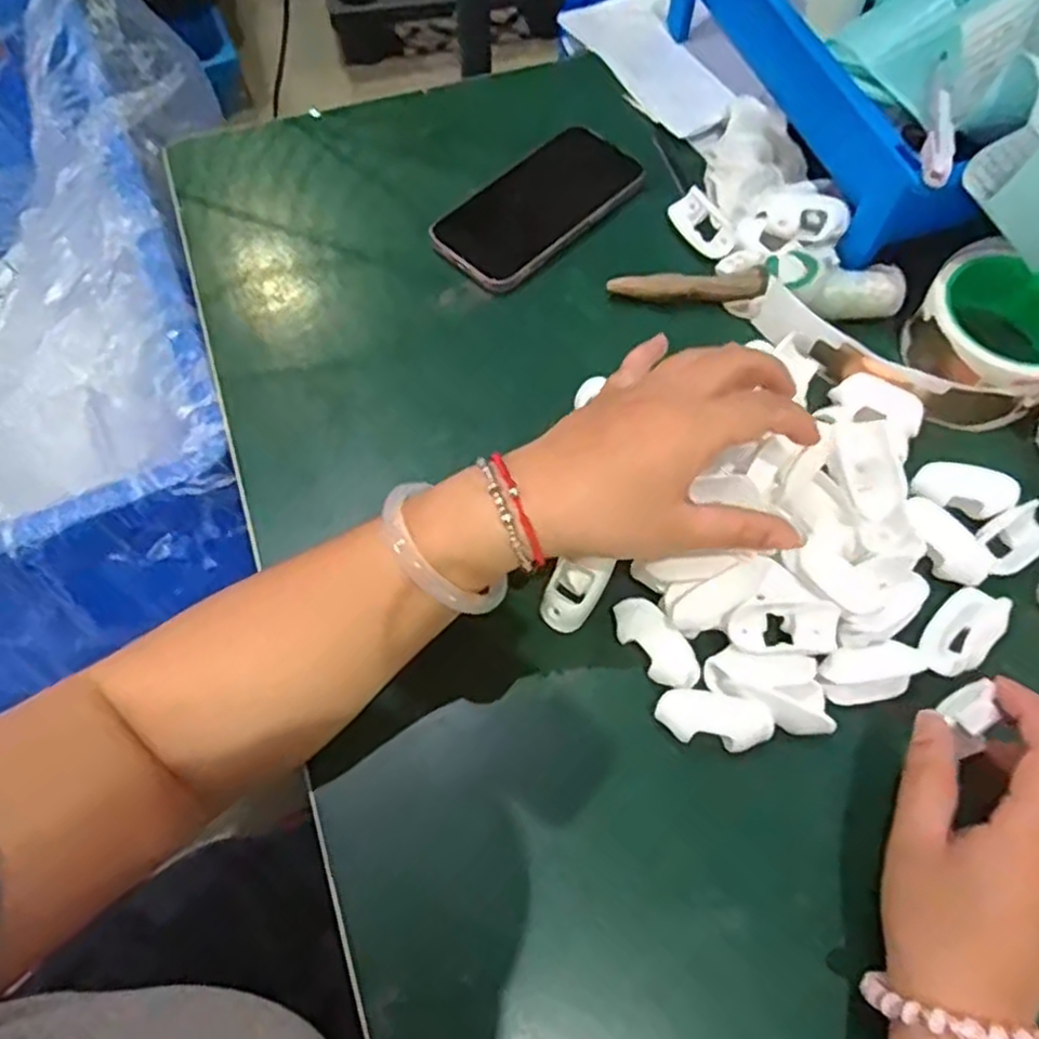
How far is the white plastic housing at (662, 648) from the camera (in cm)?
36.5
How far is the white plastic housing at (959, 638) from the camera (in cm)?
37.4
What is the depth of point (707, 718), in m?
0.344
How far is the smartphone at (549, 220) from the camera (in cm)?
50.5
